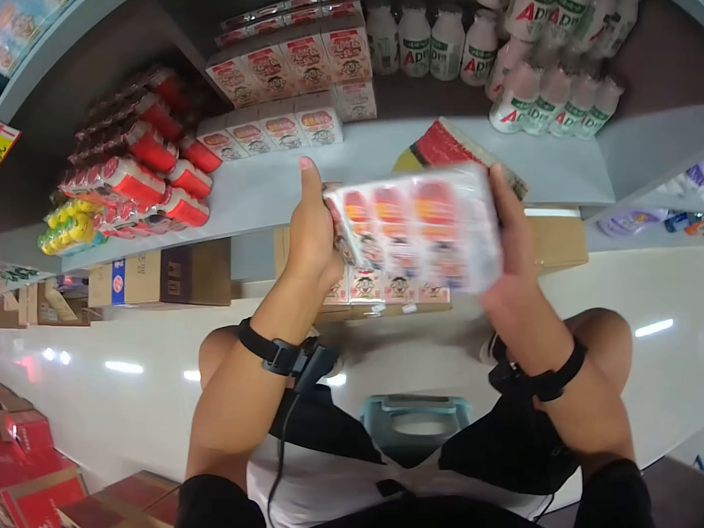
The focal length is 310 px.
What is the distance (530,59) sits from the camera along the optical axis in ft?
0.886

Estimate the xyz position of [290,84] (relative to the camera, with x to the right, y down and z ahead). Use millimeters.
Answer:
(-80, -234, 342)

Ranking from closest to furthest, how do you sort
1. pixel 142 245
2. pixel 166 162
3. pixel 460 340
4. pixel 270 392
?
pixel 270 392
pixel 166 162
pixel 142 245
pixel 460 340

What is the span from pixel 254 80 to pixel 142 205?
23.2 centimetres

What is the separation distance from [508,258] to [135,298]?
2.347 feet

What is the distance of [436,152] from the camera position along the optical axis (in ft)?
0.900

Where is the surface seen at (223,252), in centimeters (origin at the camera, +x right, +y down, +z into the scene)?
(-38.5, -4.0, 85.8)

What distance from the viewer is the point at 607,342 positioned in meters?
0.270

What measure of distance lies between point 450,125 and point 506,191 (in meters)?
0.085

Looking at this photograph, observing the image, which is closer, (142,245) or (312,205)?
(312,205)

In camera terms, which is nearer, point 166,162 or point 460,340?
point 166,162

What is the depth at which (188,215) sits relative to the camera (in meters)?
0.403

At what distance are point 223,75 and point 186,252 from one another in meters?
0.491

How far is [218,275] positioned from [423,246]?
72.0 centimetres

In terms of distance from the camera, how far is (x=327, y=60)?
30.8 cm

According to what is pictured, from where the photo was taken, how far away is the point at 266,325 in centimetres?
29.7

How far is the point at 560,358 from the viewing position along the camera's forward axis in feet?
0.783

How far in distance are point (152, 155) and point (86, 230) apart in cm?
30.1

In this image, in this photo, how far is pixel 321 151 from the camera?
43.7 cm

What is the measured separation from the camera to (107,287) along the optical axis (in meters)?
0.587

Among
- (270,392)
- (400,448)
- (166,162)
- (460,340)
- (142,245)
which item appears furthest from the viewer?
(460,340)

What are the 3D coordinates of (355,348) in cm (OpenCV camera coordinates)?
(1.1, 25.8, 90.4)

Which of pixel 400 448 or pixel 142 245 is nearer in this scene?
pixel 142 245
